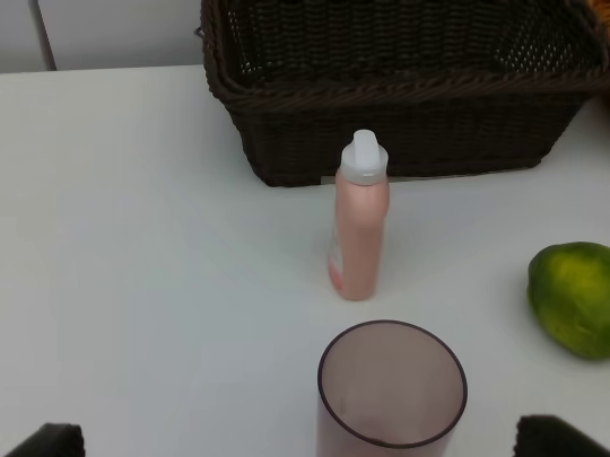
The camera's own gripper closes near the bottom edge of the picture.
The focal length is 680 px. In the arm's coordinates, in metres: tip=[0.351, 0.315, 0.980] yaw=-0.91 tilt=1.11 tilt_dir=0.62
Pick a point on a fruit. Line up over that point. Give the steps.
Fruit: at (581, 292)
Spot straight below the gripper: below the picture
Offset right in the picture ≈ 0.192 m
Offset up in the picture ≈ 0.202 m
Picture right, in the arm's axes = (cos(yaw), sin(yaw)) = (cos(-0.91), sin(-0.91)) = (0.614, -0.790)
Picture up, in the arm's axes = (-sin(yaw), cos(yaw)) = (0.790, 0.614)
Move = offset right × picture right + offset up × picture up = 0.192 × (0.614, -0.790) + 0.202 × (0.790, 0.614) = (0.277, -0.028) m
Goal = tip + move = (0.351, 0.315) + (0.277, -0.028) = (0.628, 0.287) m
Length of the move = √(0.277² + (-0.028)²) = 0.278 m
Lined up before the move (within 0.02 m)? 0.278 ≥ 0.02, so no
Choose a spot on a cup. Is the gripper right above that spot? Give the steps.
Cup: at (392, 383)
Spot straight below the gripper: below the picture
Offset right in the picture ≈ 0.073 m
Offset up in the picture ≈ 0.138 m
Picture right, in the arm's axes = (cos(yaw), sin(yaw)) = (cos(-0.91), sin(-0.91)) = (0.614, -0.790)
Picture up, in the arm's axes = (-sin(yaw), cos(yaw)) = (0.790, 0.614)
Move = offset right × picture right + offset up × picture up = 0.073 × (0.614, -0.790) + 0.138 × (0.790, 0.614) = (0.154, 0.027) m
Goal = tip + move = (0.351, 0.315) + (0.154, 0.027) = (0.505, 0.342) m
Length of the move = √(0.154² + 0.027²) = 0.156 m
Lined up (within 0.02 m)? 0.156 ≥ 0.02, so no
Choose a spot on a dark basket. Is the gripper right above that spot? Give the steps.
Dark basket: at (468, 87)
Spot straight below the gripper: below the picture
Offset right in the picture ≈ 0.137 m
Offset up in the picture ≈ 0.341 m
Picture right, in the arm's axes = (cos(yaw), sin(yaw)) = (cos(-0.91), sin(-0.91)) = (0.614, -0.790)
Picture up, in the arm's axes = (-sin(yaw), cos(yaw)) = (0.790, 0.614)
Move = offset right × picture right + offset up × picture up = 0.137 × (0.614, -0.790) + 0.341 × (0.790, 0.614) = (0.354, 0.101) m
Goal = tip + move = (0.351, 0.315) + (0.354, 0.101) = (0.705, 0.416) m
Length of the move = √(0.354² + 0.101²) = 0.368 m
Lined up (within 0.02 m)? 0.368 ≥ 0.02, so no
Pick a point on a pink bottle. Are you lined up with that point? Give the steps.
Pink bottle: at (362, 183)
Spot straight below the gripper: below the picture
Offset right in the picture ≈ 0.059 m
Offset up in the picture ≈ 0.249 m
Picture right, in the arm's axes = (cos(yaw), sin(yaw)) = (cos(-0.91), sin(-0.91)) = (0.614, -0.790)
Picture up, in the arm's axes = (-sin(yaw), cos(yaw)) = (0.790, 0.614)
Move = offset right × picture right + offset up × picture up = 0.059 × (0.614, -0.790) + 0.249 × (0.790, 0.614) = (0.233, 0.106) m
Goal = tip + move = (0.351, 0.315) + (0.233, 0.106) = (0.584, 0.421) m
Length of the move = √(0.233² + 0.106²) = 0.256 m
Lined up (within 0.02 m)? 0.256 ≥ 0.02, so no
